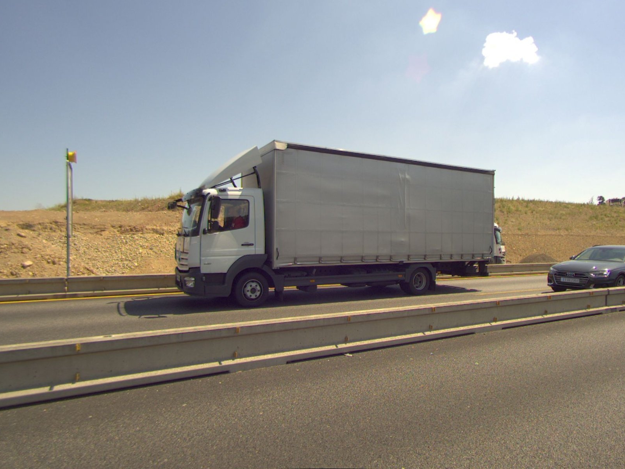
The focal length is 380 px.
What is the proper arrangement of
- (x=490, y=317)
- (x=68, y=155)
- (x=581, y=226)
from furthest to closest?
1. (x=581, y=226)
2. (x=68, y=155)
3. (x=490, y=317)

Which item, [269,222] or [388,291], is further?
[388,291]

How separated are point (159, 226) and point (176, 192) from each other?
50.7ft

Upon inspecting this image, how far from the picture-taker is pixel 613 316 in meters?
7.31

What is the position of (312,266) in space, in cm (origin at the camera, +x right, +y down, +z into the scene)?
(1, 78, 974)

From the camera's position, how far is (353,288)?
37.4 feet

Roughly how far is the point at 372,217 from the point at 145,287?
246 inches

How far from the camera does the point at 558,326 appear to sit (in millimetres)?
6454

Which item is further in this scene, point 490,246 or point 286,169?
point 490,246

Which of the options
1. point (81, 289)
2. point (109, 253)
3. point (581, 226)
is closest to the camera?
point (81, 289)

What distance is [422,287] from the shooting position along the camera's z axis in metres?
11.1

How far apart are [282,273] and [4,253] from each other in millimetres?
11302

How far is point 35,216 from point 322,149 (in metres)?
34.1

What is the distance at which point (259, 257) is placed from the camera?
8.52 m

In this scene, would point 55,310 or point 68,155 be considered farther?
point 68,155

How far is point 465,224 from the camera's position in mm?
11291

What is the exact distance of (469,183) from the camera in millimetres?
11392

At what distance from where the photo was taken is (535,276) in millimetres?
15537

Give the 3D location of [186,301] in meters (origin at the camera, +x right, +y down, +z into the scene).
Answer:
(-2.81, 1.45, 8.75)

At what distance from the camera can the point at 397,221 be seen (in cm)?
1009

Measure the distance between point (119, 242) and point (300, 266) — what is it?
2981cm

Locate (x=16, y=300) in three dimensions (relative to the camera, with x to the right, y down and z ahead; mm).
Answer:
(-6483, 1402, 8759)

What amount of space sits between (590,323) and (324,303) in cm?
523
